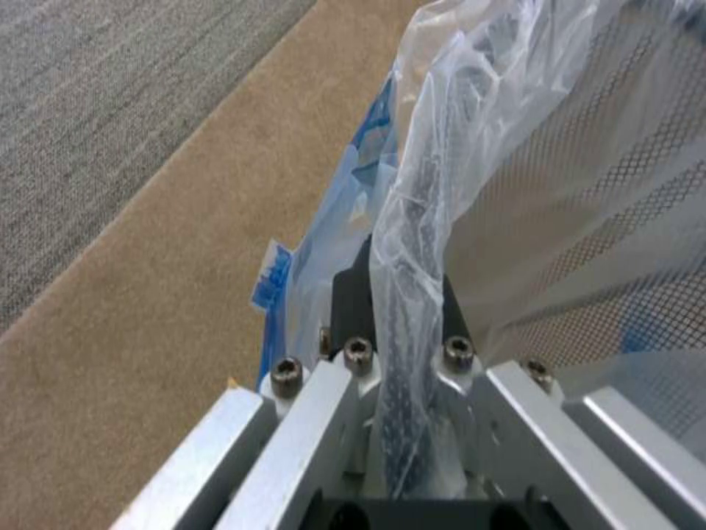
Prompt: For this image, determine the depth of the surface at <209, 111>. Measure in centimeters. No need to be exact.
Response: That's 57 cm.

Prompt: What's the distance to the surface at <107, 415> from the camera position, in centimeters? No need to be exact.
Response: Somewhere near 38 cm.

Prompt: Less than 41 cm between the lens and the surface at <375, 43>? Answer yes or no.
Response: no

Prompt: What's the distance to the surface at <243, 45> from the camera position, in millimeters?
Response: Roughly 644 mm from the viewpoint.

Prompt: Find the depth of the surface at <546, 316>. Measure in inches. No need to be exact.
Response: It's about 9 in away.

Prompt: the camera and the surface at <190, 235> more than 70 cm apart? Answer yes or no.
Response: no

